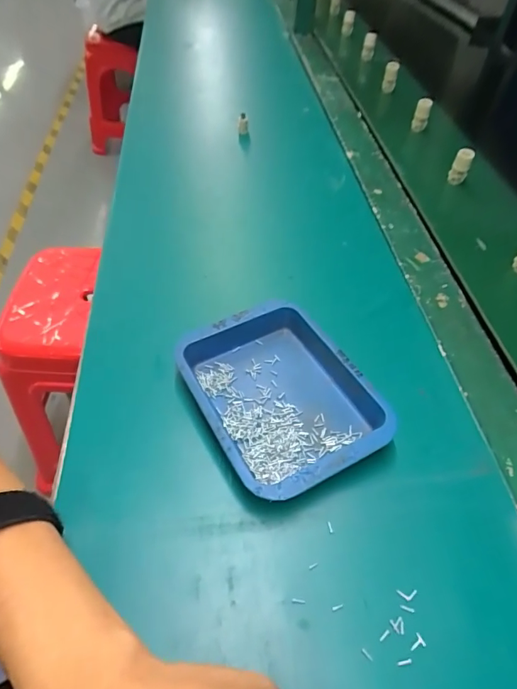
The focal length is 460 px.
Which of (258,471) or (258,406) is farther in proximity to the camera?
(258,406)

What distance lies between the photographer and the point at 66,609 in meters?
0.211

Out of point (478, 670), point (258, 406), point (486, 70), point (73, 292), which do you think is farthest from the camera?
point (486, 70)

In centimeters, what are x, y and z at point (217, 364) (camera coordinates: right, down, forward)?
(-3.4, 1.7, 37.7)

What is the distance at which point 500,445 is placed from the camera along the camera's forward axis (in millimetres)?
338

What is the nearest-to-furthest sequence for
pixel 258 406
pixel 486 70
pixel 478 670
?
pixel 478 670 → pixel 258 406 → pixel 486 70

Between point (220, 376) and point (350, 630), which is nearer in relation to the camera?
point (350, 630)

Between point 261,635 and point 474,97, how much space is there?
1.207 meters

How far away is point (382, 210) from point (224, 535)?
39.9 cm

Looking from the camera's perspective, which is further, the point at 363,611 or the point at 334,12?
the point at 334,12

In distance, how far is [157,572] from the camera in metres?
0.273

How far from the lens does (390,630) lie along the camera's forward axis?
261 mm

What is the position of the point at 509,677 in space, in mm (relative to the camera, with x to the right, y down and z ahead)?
(137, 181, 248)

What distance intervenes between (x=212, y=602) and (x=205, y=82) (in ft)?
2.781

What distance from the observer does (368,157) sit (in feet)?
1.996

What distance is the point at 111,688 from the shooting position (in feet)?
0.619

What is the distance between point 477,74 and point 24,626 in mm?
1260

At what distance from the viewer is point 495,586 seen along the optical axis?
27.5 cm

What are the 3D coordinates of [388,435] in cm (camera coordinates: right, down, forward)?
(8.9, 6.2, 31.2)

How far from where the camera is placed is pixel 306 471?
29.8cm

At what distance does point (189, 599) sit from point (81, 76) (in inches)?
101.87

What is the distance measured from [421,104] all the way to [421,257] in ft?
0.995

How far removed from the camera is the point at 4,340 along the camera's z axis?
0.737 metres
